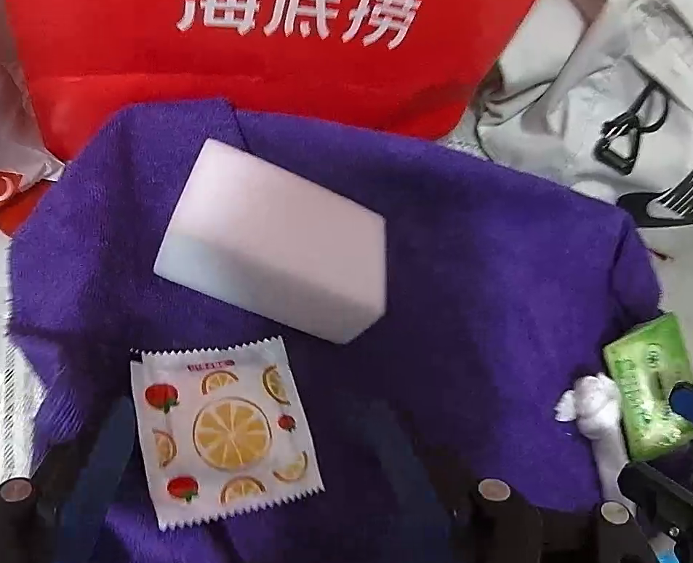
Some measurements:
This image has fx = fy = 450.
Q: distance camera the knotted white cloth at (x=593, y=407)
Reply in plain English.
A: Approximately 20.0 centimetres.
Q: Say the depth of the purple towel at (x=481, y=305). Reply in plain English.
A: 22.6 centimetres or so.
Q: How far is the purple towel at (x=481, y=305) to the fruit-print sachet at (x=233, y=436)? Reply in plain English.
A: They're about 14.1 centimetres apart.
Q: how far pixel (x=272, y=505) from pixel (x=443, y=224)
Reply in plain English.
A: Just about 16.3 centimetres.
Q: How far into the scene is the white sponge block at (x=273, y=247), counting from the camera? Reply in plain English.
A: About 15.1 centimetres from the camera.
Q: What depth does the camera see pixel (x=227, y=247) at? Reply in plain English.
A: Its depth is about 14.2 centimetres.
Q: Distance of pixel (x=319, y=261) from camera < 6 centimetres?
A: no
Q: The fruit-print sachet at (x=233, y=436) further away than pixel (x=555, y=538)?
A: yes
